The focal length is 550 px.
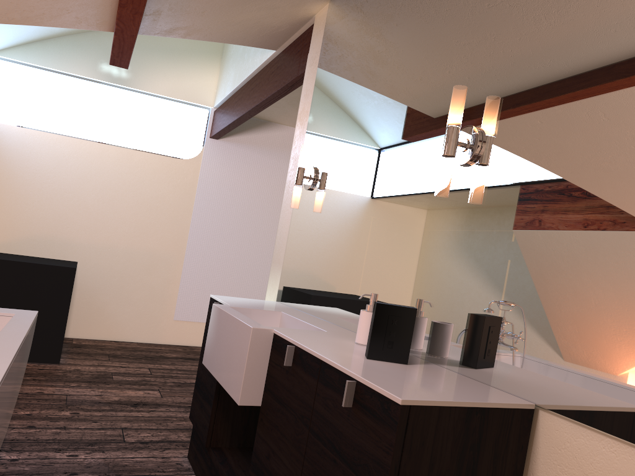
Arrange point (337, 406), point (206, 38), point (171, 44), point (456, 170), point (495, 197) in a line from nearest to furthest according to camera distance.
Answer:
point (337, 406) < point (495, 197) < point (456, 170) < point (206, 38) < point (171, 44)

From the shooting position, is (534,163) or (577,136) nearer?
(577,136)

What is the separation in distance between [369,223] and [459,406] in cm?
107

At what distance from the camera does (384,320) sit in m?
1.55

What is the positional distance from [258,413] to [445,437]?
4.97ft

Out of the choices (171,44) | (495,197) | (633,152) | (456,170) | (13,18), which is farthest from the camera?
(171,44)

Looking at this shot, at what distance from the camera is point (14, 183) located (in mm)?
5087

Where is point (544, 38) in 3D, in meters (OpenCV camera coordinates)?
(0.60, -0.59, 1.45)

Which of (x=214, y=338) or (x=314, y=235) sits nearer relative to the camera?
(x=214, y=338)

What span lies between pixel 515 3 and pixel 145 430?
2803 mm

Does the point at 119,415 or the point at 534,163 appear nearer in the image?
the point at 534,163

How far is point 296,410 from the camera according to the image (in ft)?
5.29

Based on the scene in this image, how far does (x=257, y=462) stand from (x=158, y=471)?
1.03 m

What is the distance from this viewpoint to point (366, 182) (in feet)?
7.32

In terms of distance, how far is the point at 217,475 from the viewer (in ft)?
7.62

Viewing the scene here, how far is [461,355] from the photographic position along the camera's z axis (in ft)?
5.03

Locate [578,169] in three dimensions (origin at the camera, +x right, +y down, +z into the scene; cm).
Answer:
(60, -21, 126)

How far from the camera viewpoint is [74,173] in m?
5.28

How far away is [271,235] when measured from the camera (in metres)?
6.08

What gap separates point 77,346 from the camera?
199 inches

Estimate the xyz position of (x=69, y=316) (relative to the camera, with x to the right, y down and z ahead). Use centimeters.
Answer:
(-242, 55, 534)

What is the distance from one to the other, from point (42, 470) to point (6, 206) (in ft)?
11.1

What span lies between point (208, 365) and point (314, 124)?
1376 millimetres
